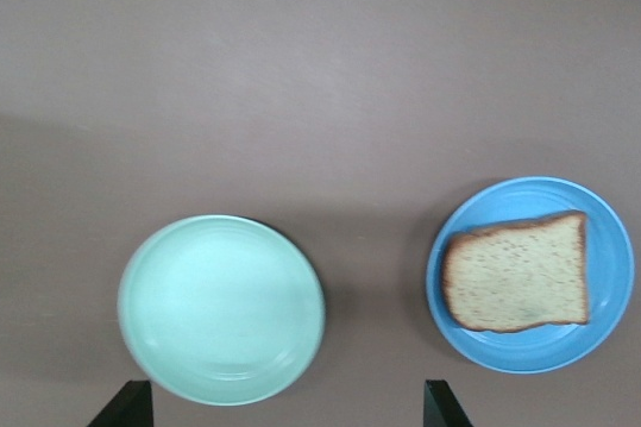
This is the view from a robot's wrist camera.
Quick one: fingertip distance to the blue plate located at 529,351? Around 38.3 cm to the blue plate located at 529,351.
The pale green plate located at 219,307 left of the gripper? Yes.
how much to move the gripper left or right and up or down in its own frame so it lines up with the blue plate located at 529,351 To center the blue plate located at 529,351 on the tool axis, the gripper moves 22.4 cm to the right and 10.2 cm down.
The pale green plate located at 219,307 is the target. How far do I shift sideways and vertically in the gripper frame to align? Aligning the claw with the pale green plate located at 219,307 in gripper coordinates takes 9.2 cm to the left and 5.9 cm down.
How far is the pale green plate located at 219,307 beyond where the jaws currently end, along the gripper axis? 30.4 cm from the fingertips.
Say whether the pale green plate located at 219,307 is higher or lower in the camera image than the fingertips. In the camera image, the pale green plate located at 219,307 appears higher than the fingertips.
